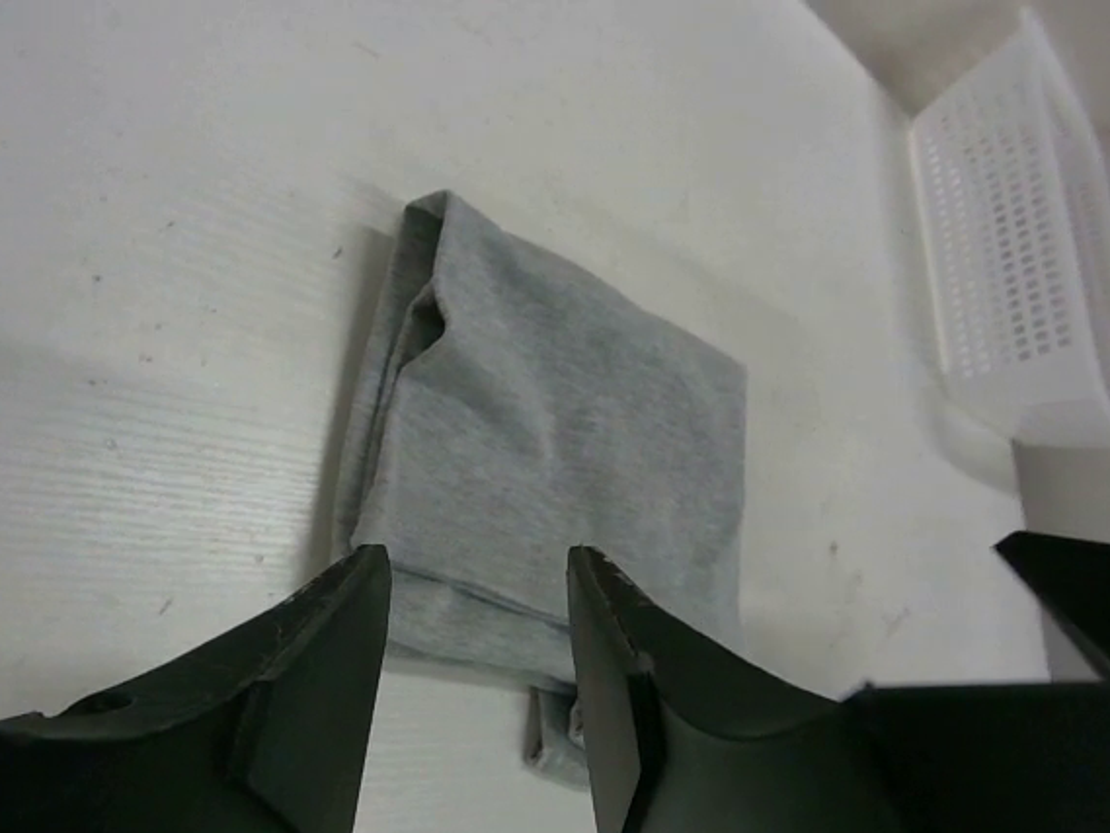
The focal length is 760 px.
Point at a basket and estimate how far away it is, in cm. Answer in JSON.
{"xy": [1023, 235], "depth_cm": 57.5}
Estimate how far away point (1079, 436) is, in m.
0.623
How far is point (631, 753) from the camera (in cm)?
8.6
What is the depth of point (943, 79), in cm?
65.8
